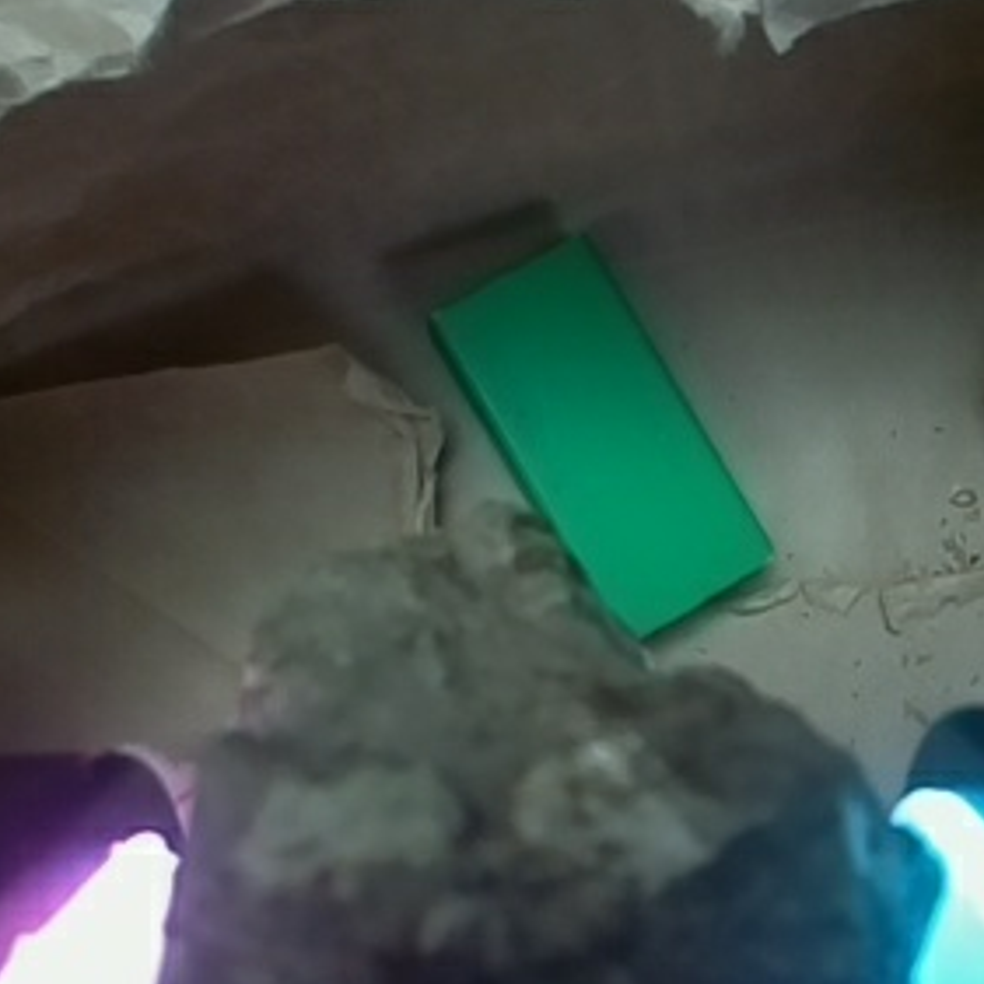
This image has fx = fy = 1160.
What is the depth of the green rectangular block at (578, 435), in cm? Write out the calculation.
True size ≈ 3.1 cm
Edges: (512, 475), (675, 379)
Size in pixels = √((675 − 512)² + (475 − 379)²) = 189 px
Depth = focal length × true size / size in pixels = 1160 × 3.1 / 189 = 19.0 cm
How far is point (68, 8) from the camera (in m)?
0.085
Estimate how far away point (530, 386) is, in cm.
18.9
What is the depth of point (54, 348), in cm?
20.4
